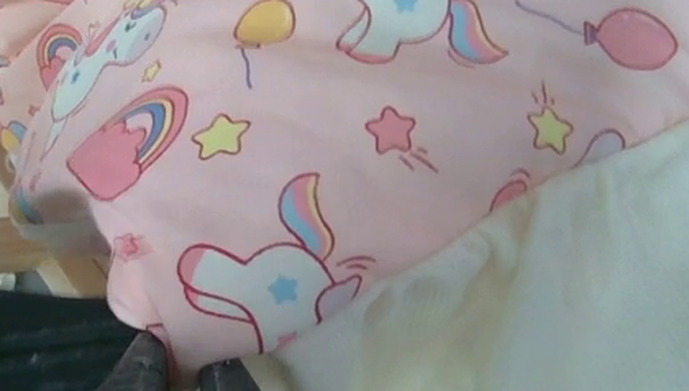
Looking at this photo, what's the depth of point (520, 117)? A rough figure will do. Tell me briefly.
Answer: Around 17 cm.
Out of point (301, 199) and point (660, 331), which is closer in? Tell me briefly.
Answer: Point (301, 199), it seems.
Not the pixel distance, the real one: how far is point (205, 252) from point (520, 117)? A rough figure will do. Answer in a sentence.
Answer: They're about 8 cm apart.
Identify the one closer to the camera: point (366, 61) or point (205, 252). Tell me briefly.
Answer: Point (205, 252), by the look of it.
